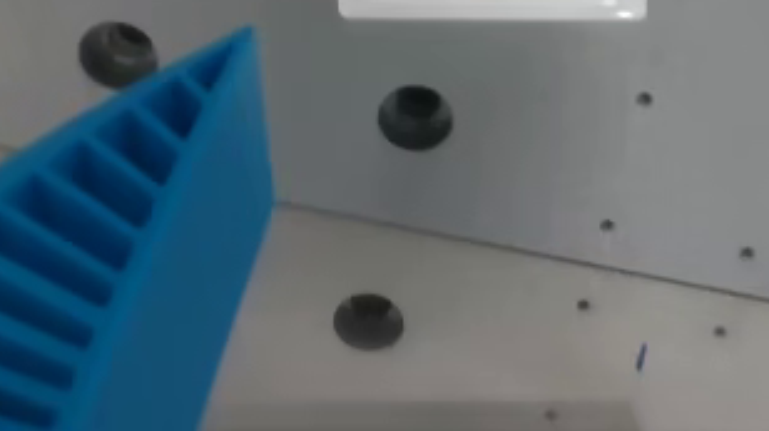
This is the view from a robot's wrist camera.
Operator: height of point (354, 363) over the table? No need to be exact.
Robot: 0 centimetres.
